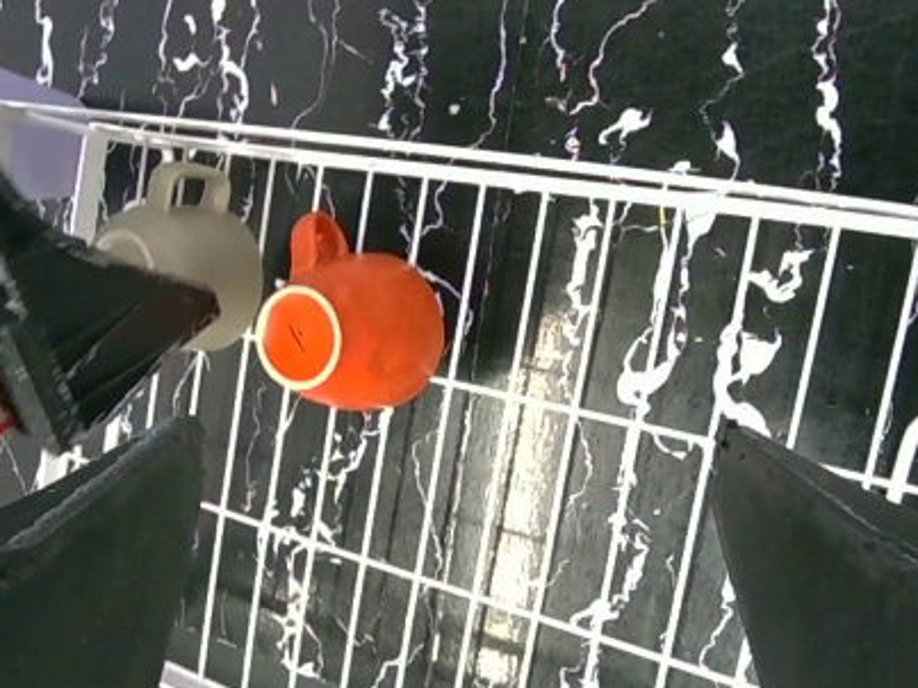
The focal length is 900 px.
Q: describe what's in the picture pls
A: A wrist or gripper camera looks down at a wire rack holding two tipped-over mugs, with a black marble-patterned surface underneath and dark gripper parts at the edges.
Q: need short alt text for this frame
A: Two mugs lying on their sides in a wire rack on a dark marbled surface, seen from a gripper camera.
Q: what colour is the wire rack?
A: The wire rack is white.
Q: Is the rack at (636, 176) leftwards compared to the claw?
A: No.
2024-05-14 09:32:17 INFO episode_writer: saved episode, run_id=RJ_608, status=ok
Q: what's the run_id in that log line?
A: RJ_608
